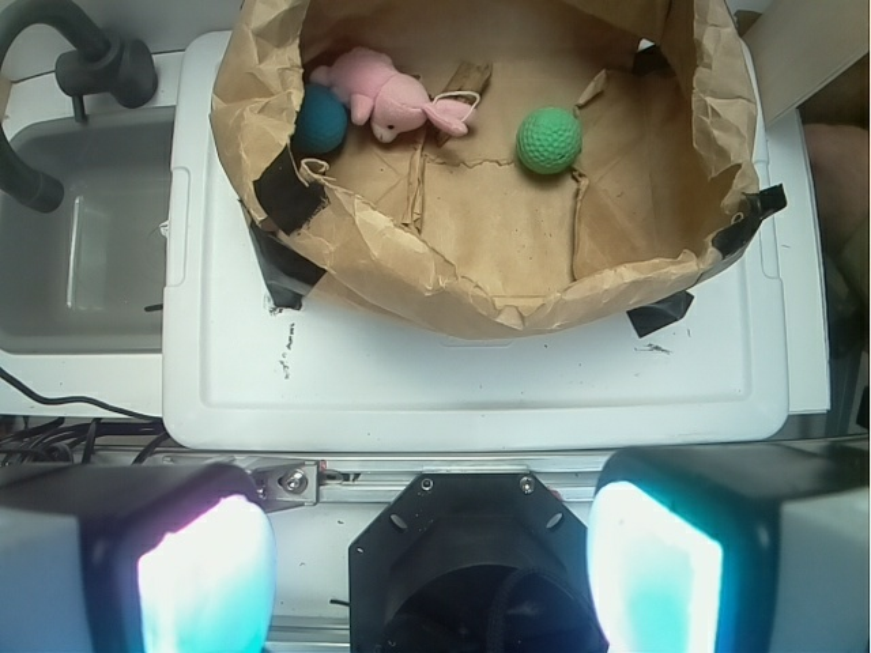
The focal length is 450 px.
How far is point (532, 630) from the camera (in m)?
0.196
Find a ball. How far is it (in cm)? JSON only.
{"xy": [550, 139], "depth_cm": 26.2}
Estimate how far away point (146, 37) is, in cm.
30.5
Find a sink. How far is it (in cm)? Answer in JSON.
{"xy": [83, 259], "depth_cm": 33.7}
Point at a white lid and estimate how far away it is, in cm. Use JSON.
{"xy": [477, 380], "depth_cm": 29.0}
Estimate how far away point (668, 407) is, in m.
0.283
